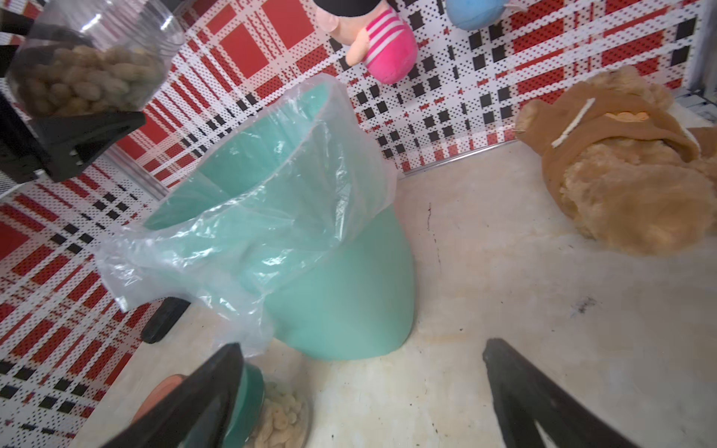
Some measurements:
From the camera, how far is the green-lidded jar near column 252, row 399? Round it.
Approx. 25 cm.
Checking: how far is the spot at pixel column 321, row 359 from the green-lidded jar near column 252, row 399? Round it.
Approx. 12 cm.
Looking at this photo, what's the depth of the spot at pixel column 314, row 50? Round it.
Approx. 48 cm.
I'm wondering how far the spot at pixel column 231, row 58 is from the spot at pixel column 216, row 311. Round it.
Approx. 50 cm.
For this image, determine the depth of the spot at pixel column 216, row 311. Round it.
Approx. 22 cm.
